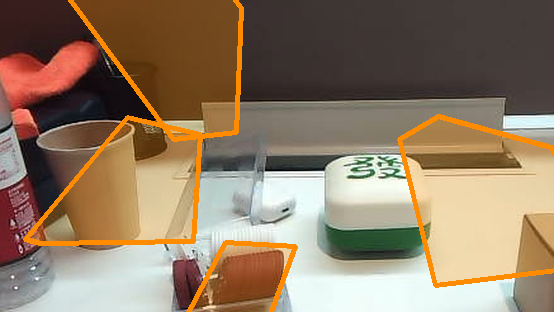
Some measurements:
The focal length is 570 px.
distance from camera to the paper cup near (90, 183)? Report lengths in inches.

18.2 inches

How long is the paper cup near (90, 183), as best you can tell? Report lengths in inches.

4.3 inches

